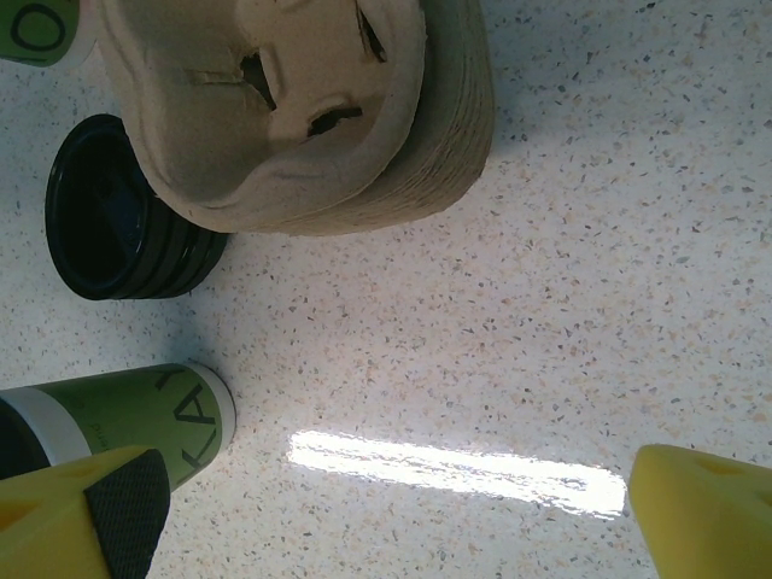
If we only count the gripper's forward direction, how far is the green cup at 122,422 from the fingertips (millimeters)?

Only counting the approach direction, the green cup at 122,422 is forward of the fingertip plane by 89 mm.

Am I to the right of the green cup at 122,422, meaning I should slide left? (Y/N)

Y.

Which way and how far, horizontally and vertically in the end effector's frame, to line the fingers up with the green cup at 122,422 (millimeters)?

The sideways and vertical offset from the gripper's axis to the green cup at 122,422 is 117 mm left and 68 mm down.

